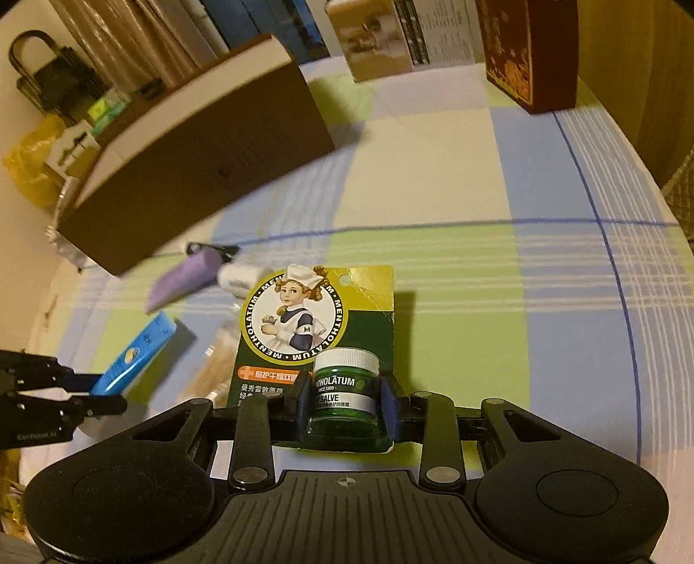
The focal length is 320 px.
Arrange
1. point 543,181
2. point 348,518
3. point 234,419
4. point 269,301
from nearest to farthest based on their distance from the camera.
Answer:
1. point 348,518
2. point 234,419
3. point 269,301
4. point 543,181

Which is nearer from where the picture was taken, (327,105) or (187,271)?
(187,271)

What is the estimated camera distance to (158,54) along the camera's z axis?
3.564ft

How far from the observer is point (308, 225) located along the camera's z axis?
290 millimetres

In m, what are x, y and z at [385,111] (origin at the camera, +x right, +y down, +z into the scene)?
(0.046, -0.198, 0.345)

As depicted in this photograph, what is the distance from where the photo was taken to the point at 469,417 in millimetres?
82

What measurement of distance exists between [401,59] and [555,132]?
22.8cm

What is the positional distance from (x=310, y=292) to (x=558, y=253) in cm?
18.3

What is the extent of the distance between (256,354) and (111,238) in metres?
0.286

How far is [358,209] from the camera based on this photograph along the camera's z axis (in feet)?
0.926

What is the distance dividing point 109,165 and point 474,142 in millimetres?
517

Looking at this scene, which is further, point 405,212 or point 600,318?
point 405,212

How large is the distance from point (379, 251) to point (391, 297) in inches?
3.68

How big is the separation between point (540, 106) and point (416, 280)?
9.75 inches

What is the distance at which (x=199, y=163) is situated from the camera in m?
0.285

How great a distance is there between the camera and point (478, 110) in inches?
12.07

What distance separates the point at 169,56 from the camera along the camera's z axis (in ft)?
3.716

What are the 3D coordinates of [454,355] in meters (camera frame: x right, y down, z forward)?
(0.069, 0.047, 0.199)

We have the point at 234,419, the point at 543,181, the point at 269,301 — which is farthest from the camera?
the point at 543,181

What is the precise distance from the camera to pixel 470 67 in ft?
1.163

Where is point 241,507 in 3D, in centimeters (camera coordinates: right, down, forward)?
(-1.8, 3.9, 4.5)

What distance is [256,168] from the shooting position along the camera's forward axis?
1.035 ft

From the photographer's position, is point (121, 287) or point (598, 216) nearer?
point (598, 216)
